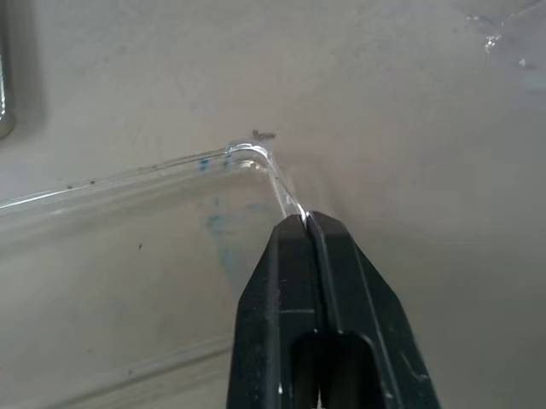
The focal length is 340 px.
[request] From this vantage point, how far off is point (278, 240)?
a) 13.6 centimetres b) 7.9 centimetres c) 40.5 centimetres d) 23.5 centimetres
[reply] b
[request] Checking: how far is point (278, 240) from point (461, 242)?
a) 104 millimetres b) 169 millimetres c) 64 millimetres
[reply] c
